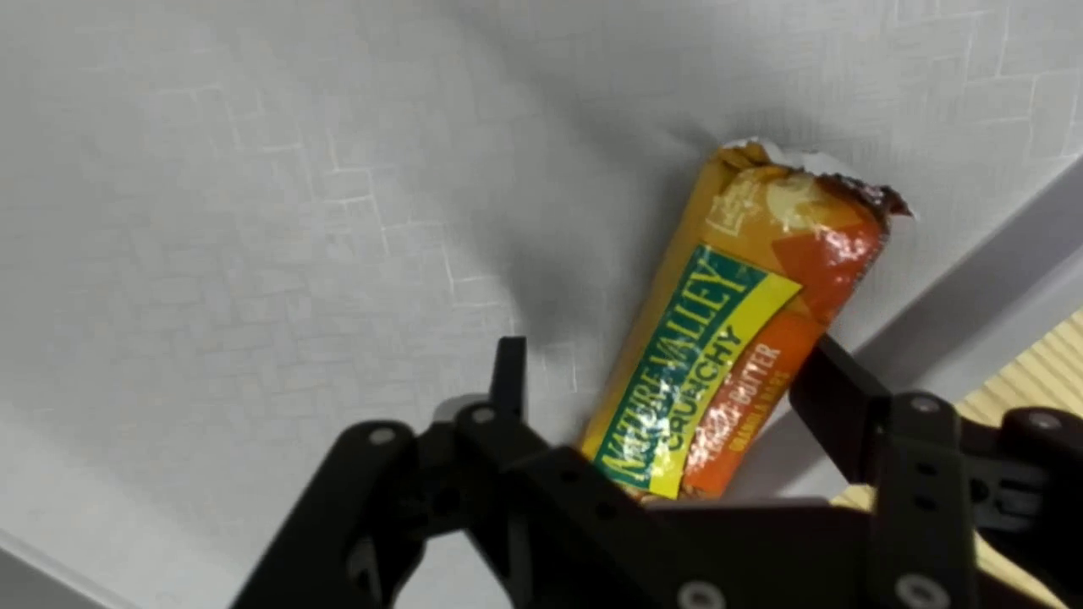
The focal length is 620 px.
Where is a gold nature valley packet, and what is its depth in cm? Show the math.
Position in the image: (780, 238)
Edge pixels: (657, 271), (799, 366)
Size in the image = √((799 − 657)² + (366 − 271)²) = 171 px
Real size ≈ 3.9 cm
Distance = focal length × real size ÷ size in the image = 620 × 3.9 ÷ 171 = 14.1 cm
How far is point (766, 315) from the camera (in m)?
0.137
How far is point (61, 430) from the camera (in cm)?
20.7
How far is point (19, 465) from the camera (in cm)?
21.5
